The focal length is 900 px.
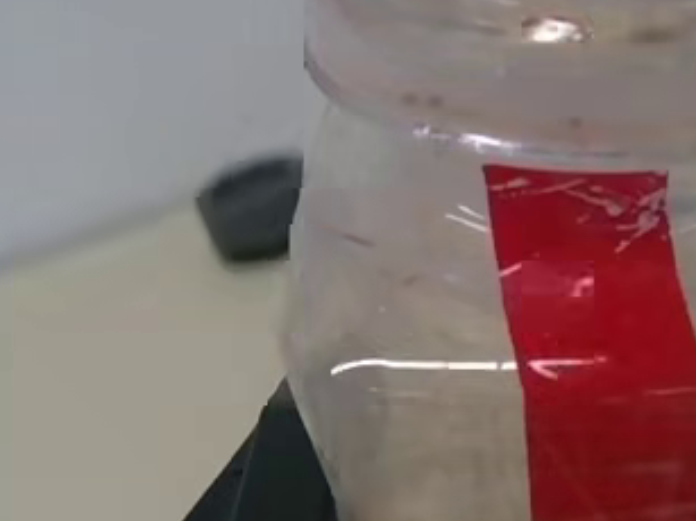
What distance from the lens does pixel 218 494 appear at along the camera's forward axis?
69 millimetres

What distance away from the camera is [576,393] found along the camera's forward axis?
0.06 m

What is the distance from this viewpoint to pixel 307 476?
70mm

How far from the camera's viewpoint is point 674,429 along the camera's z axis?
57 mm

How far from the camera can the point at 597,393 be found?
5.8cm

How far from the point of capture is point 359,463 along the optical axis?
6.6 centimetres

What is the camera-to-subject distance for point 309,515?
0.216 ft

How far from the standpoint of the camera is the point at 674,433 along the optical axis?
0.188 ft

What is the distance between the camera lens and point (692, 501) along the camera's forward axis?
58mm
